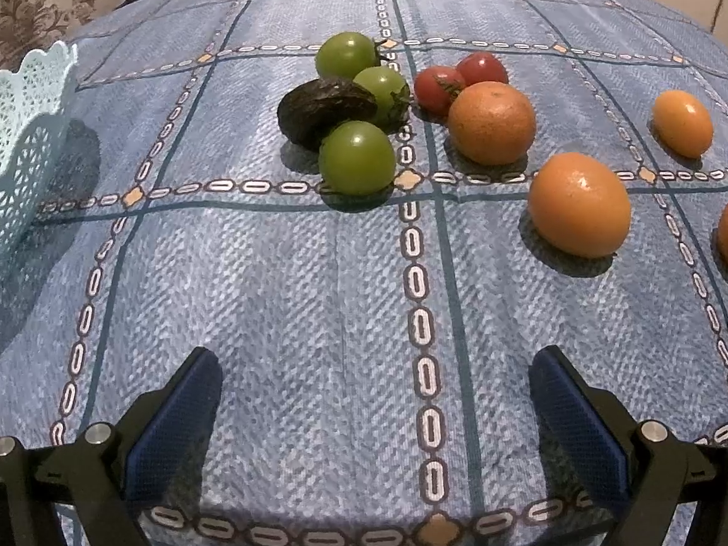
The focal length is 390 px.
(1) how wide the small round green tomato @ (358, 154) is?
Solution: 2.9 cm
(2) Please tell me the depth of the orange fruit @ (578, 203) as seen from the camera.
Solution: 11.9 cm
